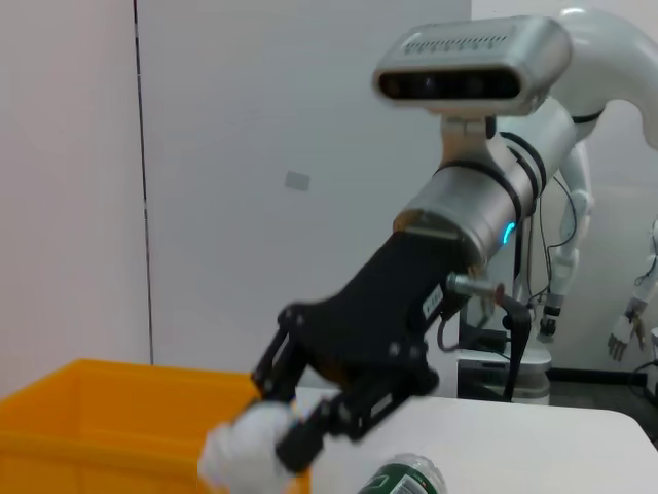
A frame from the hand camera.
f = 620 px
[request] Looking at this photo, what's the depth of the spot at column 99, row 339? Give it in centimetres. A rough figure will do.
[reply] 71 cm
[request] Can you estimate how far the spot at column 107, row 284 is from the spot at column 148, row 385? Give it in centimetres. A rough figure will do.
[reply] 23 cm
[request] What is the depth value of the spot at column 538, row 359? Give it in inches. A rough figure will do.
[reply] 93 in
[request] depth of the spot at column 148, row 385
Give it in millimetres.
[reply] 527 mm
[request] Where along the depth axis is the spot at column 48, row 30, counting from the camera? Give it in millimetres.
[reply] 602 mm
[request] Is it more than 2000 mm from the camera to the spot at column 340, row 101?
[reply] no
